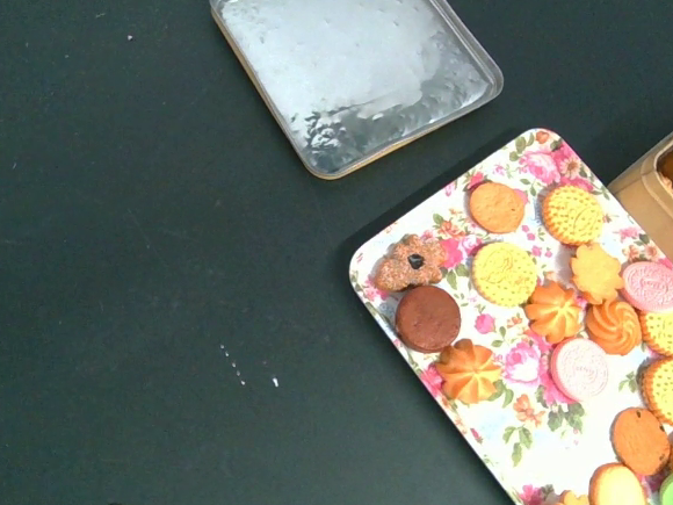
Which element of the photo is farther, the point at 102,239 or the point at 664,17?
the point at 664,17

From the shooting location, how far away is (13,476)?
293mm

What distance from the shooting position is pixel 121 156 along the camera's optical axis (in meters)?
0.359

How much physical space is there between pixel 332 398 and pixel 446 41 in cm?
30.4

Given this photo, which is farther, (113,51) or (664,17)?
(664,17)

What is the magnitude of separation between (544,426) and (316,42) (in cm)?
33.4

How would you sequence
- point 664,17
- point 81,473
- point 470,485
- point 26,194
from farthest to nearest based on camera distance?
point 664,17, point 26,194, point 470,485, point 81,473

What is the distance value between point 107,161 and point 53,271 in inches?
3.27

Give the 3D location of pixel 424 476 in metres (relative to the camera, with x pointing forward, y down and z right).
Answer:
(0.319, 0.143, 0.056)

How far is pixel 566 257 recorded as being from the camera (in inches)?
14.78

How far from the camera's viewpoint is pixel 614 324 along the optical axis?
0.350 metres

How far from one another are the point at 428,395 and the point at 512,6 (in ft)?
1.149

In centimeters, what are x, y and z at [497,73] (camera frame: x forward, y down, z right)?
(41.1, -14.7, 13.2)

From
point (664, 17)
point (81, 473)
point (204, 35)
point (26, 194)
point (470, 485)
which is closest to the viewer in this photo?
point (81, 473)

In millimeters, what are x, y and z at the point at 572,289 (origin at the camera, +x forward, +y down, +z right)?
(361, 27, 172)

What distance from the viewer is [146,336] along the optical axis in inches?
12.79

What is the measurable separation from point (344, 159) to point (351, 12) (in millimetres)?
137

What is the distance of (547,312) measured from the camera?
0.351 m

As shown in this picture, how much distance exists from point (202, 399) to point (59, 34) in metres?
0.292

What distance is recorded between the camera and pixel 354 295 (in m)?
0.350

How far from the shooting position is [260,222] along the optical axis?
0.358 meters

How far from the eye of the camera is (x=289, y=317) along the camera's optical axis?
13.38 inches

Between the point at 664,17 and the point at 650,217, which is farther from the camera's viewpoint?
the point at 664,17
